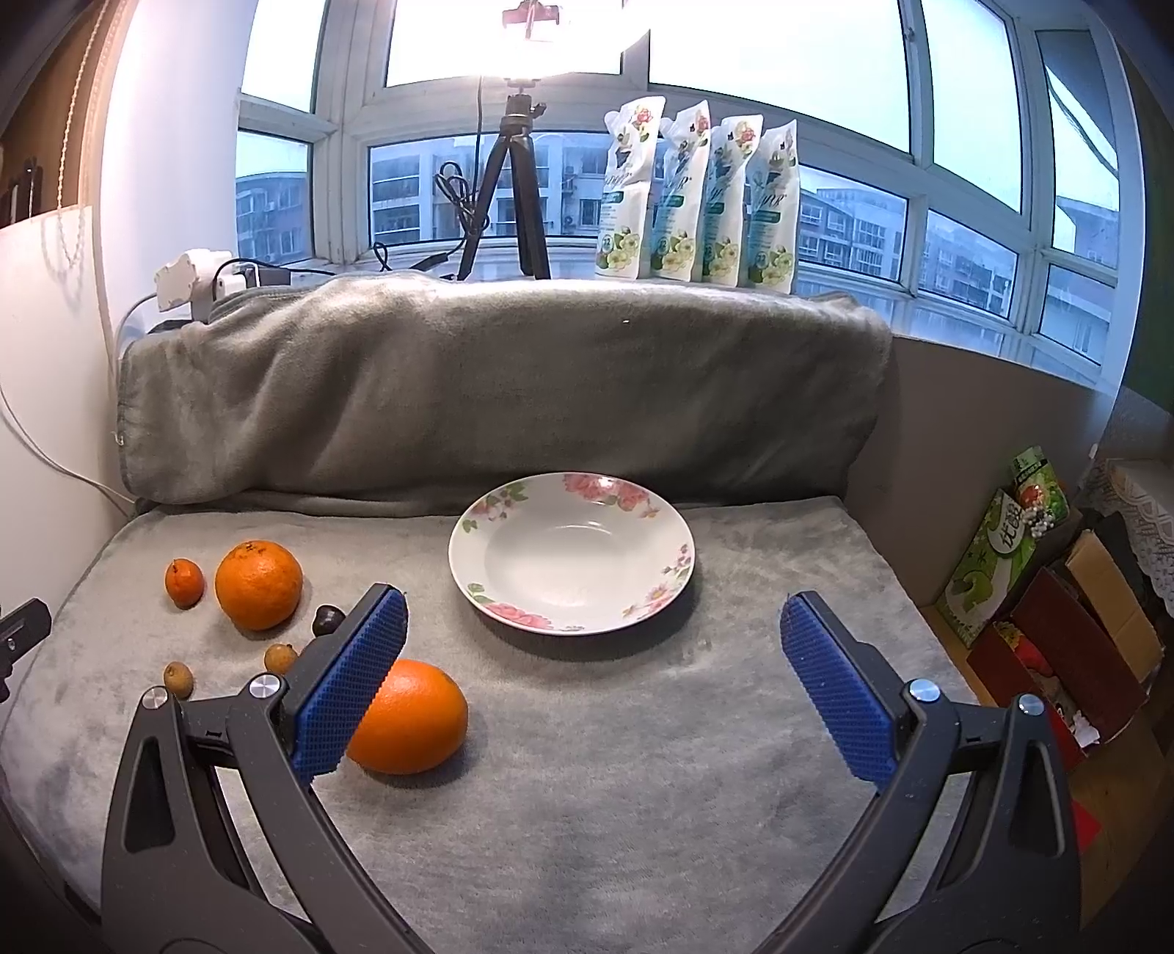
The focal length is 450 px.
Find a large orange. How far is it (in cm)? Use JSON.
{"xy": [413, 723], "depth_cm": 17.8}
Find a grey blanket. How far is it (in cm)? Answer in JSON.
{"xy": [413, 392], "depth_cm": 33.8}
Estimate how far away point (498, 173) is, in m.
0.364
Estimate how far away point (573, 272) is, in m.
1.024
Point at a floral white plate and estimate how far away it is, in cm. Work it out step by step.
Position in the image: (580, 555)
Edge pixels: (449, 553), (694, 553)
Span in the image = 694 − 449 = 245 px
Real span ≈ 17.9 cm
Depth = focal length × real span ÷ span in the image = 450 × 17.9 ÷ 245 = 32.9 cm
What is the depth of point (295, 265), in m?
0.843
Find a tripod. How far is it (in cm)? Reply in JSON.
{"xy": [519, 117], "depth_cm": 34.5}
